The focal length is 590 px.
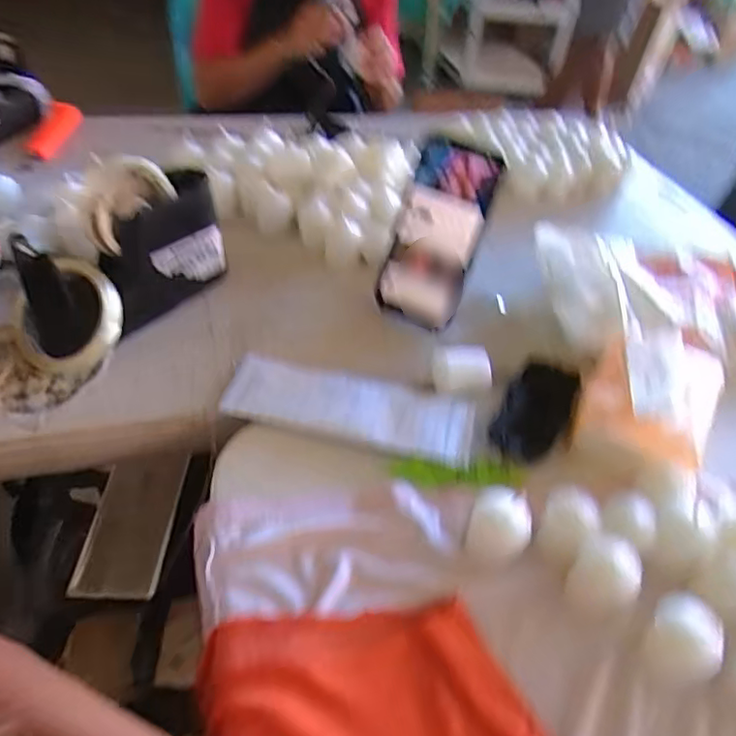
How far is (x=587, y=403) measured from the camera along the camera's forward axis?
0.491m

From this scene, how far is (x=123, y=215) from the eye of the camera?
50.2cm

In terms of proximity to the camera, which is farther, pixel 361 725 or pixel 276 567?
pixel 276 567

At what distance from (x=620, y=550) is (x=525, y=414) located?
13.6cm

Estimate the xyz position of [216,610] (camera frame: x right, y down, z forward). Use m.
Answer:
(-0.095, 0.153, 0.373)

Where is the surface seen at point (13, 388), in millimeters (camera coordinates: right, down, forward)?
(-288, 17, 481)

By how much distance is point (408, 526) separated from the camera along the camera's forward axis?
0.417 metres

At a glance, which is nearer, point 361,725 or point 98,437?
point 361,725

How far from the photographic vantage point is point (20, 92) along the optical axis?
79.4 centimetres

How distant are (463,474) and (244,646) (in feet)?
0.647

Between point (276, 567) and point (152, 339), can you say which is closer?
point (276, 567)

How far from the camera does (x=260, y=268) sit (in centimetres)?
64.1

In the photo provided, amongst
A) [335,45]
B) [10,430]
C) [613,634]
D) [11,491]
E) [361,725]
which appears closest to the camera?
[361,725]

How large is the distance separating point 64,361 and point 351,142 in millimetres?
455

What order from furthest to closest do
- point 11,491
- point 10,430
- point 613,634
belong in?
point 11,491 > point 10,430 > point 613,634

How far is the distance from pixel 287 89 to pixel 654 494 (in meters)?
0.949

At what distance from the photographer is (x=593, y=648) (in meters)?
0.376

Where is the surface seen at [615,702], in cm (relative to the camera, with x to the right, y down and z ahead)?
(14.9, 20.1, 35.7)

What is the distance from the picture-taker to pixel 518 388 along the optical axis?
1.683 ft

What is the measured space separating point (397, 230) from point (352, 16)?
2.787ft

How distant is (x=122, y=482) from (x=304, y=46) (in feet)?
2.500

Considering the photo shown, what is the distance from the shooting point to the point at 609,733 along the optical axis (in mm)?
347

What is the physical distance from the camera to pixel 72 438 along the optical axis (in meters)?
0.461
